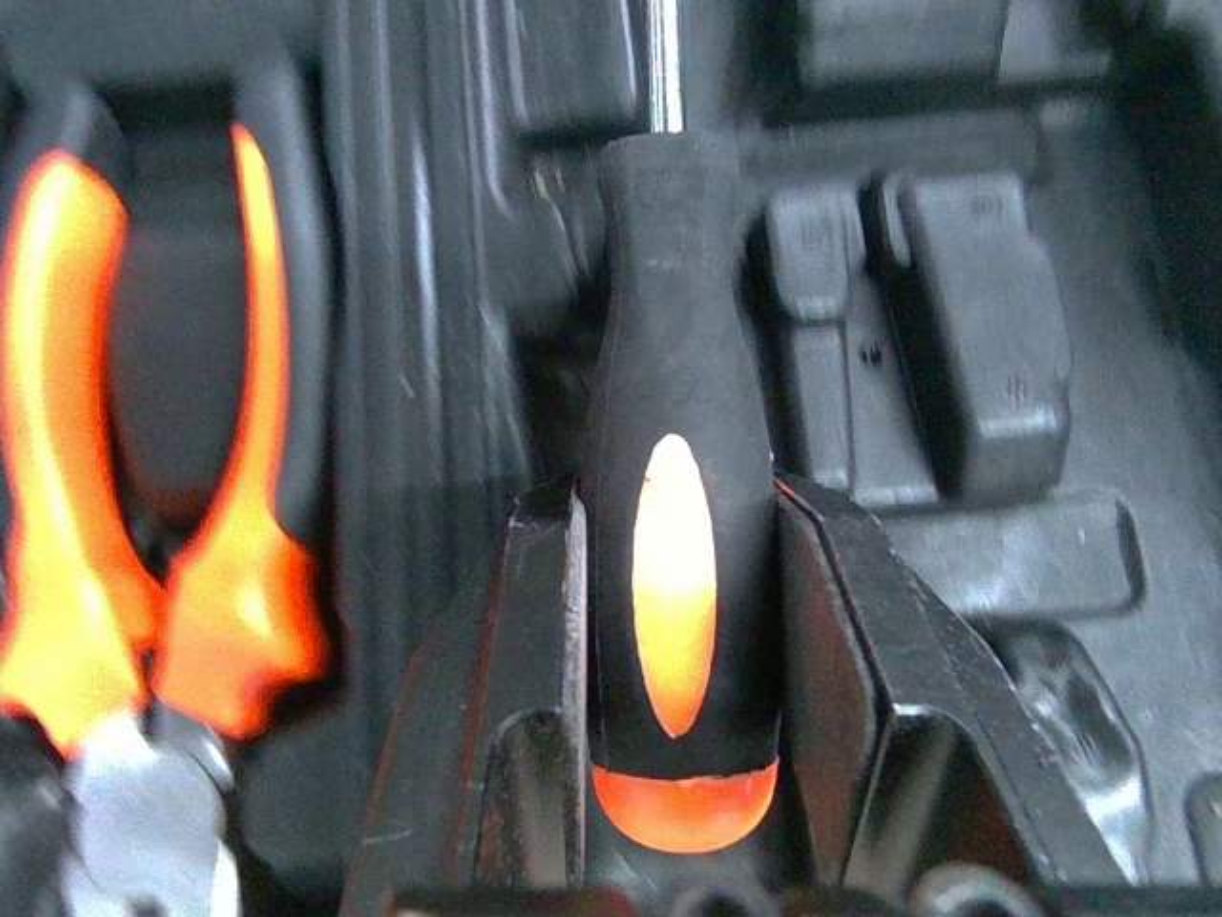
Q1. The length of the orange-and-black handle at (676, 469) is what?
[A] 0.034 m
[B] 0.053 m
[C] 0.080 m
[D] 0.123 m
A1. [C] 0.080 m

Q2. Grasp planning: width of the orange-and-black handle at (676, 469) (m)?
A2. 0.020 m.

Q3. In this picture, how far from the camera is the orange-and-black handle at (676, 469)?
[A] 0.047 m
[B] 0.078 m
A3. [B] 0.078 m

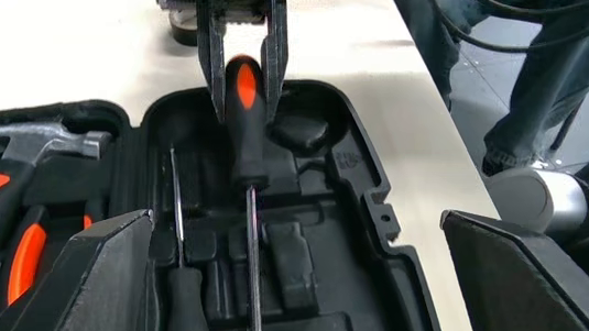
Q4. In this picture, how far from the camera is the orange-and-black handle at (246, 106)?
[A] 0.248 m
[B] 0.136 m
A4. [A] 0.248 m

